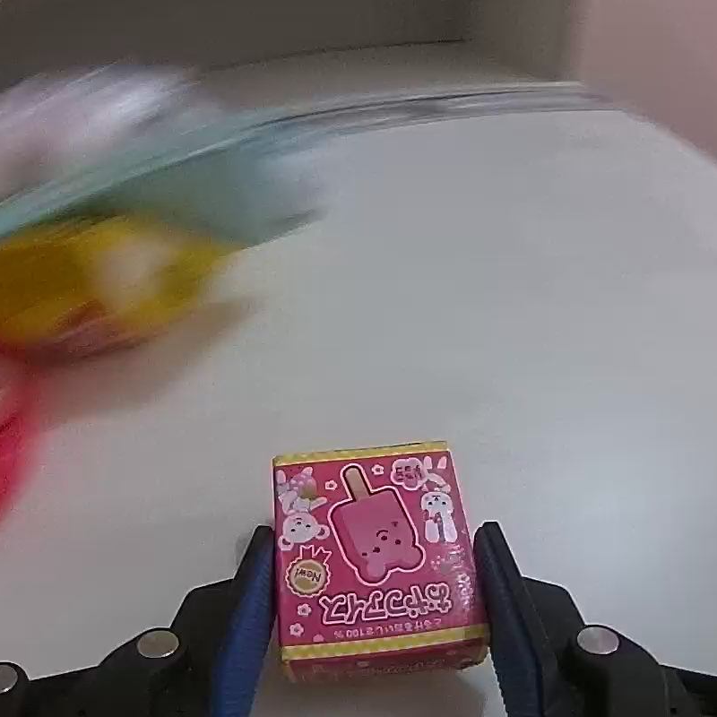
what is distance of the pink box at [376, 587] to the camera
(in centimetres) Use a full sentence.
The distance between the lens and the pink box at [376, 587] is 10.6 centimetres.
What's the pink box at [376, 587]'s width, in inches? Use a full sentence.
The width across the pink box at [376, 587] works out to 1.6 inches.
